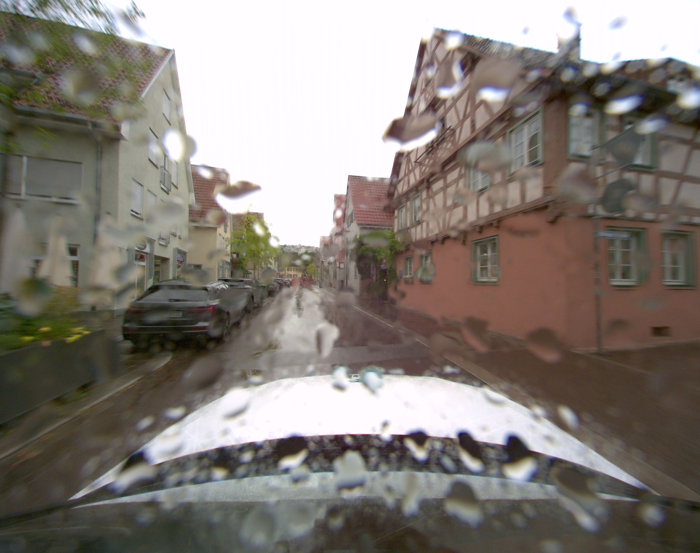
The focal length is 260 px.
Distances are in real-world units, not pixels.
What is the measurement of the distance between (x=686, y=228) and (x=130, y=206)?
1689 cm

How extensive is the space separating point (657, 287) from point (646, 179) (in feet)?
7.90

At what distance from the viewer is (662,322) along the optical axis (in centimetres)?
576

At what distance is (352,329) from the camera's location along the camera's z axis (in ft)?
24.9

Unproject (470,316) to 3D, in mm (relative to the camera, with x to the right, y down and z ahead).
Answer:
(3551, 1241, 8039)

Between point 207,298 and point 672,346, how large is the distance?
9623mm

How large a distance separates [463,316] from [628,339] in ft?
12.0

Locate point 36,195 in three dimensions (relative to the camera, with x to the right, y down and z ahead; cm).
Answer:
(-1051, -259, 864)

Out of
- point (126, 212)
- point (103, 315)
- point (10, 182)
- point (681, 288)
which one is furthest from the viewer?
point (126, 212)

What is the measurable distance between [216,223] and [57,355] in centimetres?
1996

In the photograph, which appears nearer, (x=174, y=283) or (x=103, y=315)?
(x=103, y=315)

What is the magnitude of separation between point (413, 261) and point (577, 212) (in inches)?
280

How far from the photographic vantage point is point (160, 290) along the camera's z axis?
5.22 metres

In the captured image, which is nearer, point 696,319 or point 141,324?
point 141,324

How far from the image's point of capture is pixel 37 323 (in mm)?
3187

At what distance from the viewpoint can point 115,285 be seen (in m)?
3.84

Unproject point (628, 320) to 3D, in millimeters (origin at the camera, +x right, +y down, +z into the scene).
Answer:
(5767, 953, 5531)

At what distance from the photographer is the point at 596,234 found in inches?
194

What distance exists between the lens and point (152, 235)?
1205 cm

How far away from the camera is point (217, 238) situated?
71.1ft

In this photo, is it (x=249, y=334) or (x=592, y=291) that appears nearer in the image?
(x=592, y=291)

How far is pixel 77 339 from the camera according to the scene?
3353 mm

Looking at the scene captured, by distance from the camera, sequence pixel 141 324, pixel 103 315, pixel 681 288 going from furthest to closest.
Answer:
pixel 681 288, pixel 141 324, pixel 103 315
